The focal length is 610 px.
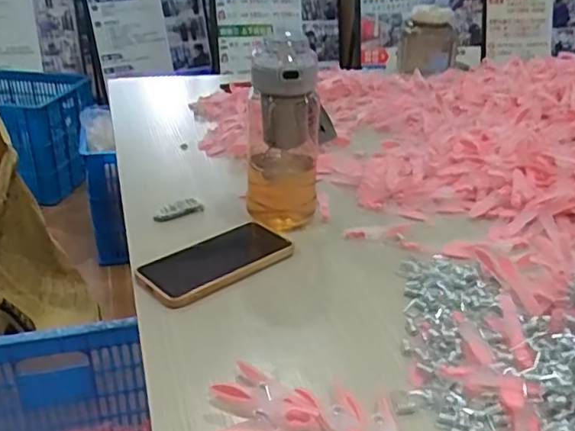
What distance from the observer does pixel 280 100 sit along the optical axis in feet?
2.057

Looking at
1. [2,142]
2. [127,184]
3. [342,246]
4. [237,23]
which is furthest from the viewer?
[237,23]

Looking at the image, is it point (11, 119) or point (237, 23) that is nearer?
point (11, 119)

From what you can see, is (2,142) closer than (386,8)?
Yes

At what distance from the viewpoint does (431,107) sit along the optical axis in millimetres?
1023

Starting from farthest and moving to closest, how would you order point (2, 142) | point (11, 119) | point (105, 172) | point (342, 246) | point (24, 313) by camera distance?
point (11, 119) > point (105, 172) > point (24, 313) > point (2, 142) > point (342, 246)

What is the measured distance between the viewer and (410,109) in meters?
1.025

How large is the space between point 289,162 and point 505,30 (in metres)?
2.348

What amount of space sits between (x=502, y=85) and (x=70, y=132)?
5.387 feet

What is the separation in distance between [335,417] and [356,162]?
477 millimetres

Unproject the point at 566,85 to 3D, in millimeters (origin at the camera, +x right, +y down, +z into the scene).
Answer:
(482, -225, 1042)

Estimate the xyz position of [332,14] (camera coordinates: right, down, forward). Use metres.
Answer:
(0.202, -0.901, 2.717)

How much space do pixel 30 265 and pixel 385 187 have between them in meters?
0.981

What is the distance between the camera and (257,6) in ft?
8.349

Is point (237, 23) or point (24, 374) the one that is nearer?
point (24, 374)

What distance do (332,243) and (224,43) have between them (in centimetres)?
204.1

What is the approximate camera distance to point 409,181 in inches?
30.81

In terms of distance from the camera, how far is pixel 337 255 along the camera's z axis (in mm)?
655

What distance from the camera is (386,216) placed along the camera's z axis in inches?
28.54

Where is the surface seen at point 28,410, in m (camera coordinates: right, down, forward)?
(-0.462, 0.349, 1.079)

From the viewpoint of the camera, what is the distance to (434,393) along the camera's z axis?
466mm

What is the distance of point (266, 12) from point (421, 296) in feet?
7.648

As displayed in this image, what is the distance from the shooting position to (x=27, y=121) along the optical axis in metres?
2.193
